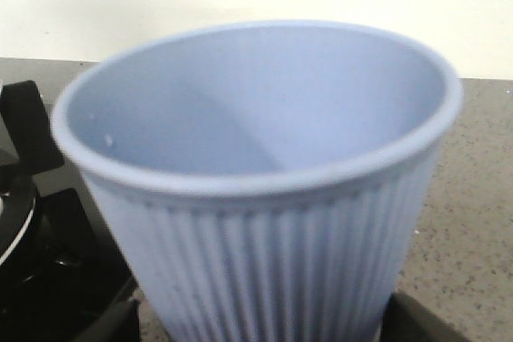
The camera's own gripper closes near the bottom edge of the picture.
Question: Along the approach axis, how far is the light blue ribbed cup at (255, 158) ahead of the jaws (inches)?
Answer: 1.5 inches

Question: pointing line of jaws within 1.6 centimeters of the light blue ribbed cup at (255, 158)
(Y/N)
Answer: N

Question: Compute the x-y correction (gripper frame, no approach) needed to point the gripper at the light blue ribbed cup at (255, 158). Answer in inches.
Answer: 0.1 inches left; 1.4 inches up

